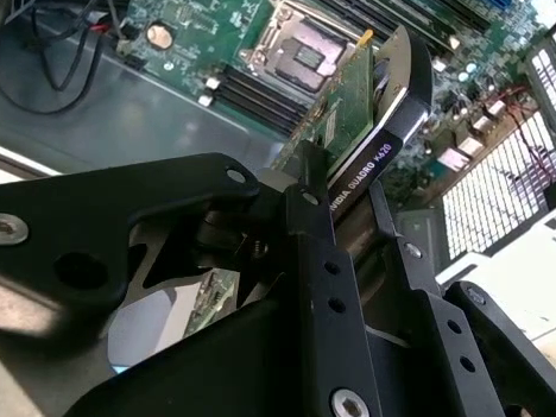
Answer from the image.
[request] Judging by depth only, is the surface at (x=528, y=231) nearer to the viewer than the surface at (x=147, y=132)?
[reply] Yes
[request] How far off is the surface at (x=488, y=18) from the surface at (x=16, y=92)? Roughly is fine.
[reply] 34 cm
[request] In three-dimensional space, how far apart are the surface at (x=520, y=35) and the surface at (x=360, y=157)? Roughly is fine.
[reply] 29 cm
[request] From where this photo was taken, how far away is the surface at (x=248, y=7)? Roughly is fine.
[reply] 36 cm
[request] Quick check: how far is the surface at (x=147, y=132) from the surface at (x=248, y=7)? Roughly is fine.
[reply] 13 cm
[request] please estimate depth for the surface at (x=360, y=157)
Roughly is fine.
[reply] 13 cm
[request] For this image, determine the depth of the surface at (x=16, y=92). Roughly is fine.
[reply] 34 cm
